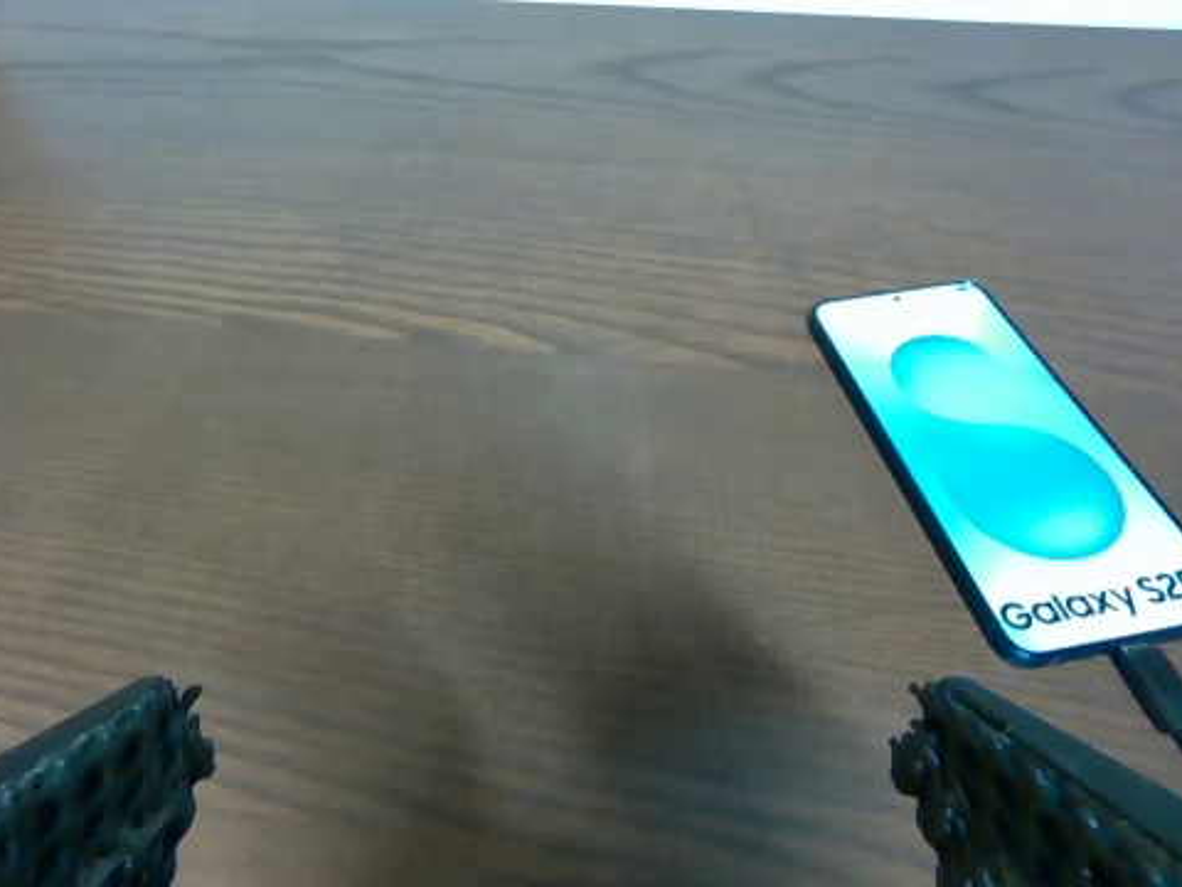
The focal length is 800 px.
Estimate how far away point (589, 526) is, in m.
0.260
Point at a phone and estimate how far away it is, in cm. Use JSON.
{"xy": [1087, 577], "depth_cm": 23.6}
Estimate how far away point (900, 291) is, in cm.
32.4
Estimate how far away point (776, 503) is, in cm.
26.5
